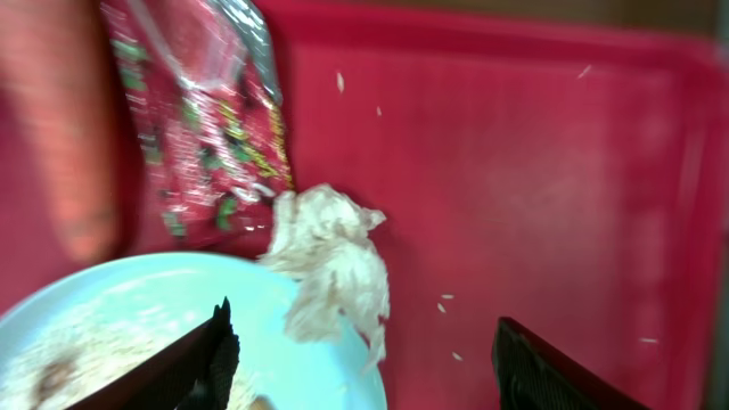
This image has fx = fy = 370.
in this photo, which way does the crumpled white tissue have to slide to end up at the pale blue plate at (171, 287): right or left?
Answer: left
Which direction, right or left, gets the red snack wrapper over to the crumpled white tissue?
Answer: right
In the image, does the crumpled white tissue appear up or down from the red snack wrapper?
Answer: down
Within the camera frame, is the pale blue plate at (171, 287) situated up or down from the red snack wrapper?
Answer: down
